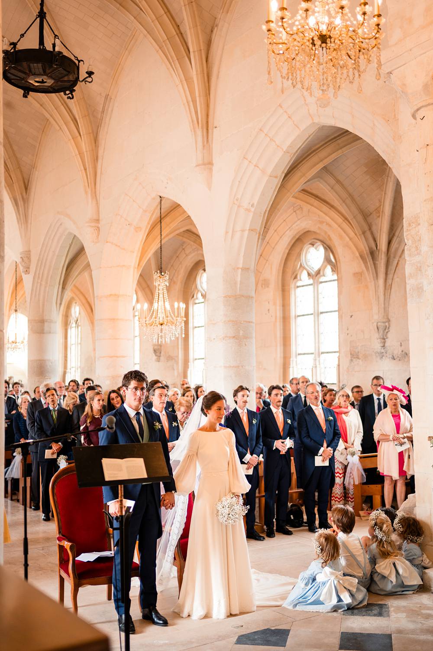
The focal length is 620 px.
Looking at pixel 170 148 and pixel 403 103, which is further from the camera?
pixel 170 148

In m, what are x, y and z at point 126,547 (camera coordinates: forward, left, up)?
(2.94, 0.43, -1.05)

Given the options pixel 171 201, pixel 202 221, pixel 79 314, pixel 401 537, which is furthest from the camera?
pixel 79 314

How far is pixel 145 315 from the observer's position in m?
16.8

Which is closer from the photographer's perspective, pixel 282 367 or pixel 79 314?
pixel 282 367

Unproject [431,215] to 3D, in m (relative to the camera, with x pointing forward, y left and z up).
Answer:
(4.91, -1.70, 0.87)

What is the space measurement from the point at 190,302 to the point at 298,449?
13.8m

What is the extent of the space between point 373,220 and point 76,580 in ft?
38.1

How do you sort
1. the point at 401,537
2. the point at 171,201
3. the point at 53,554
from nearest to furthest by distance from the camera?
the point at 401,537 → the point at 53,554 → the point at 171,201

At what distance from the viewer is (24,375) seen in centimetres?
2930

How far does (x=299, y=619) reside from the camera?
4.21 metres

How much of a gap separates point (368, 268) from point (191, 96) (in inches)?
243

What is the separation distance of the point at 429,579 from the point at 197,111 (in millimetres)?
7568

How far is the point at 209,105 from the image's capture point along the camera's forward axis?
980 centimetres

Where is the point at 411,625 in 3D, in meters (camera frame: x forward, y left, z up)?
(4.08, -1.28, -1.97)

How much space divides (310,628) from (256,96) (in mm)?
7209

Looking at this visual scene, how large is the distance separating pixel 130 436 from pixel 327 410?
11.0 ft

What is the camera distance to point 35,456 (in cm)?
797

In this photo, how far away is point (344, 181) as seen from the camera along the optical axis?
1352cm

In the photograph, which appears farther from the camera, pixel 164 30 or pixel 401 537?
pixel 164 30

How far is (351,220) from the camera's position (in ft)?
45.8

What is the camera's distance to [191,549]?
14.0 feet

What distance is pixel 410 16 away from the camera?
498cm
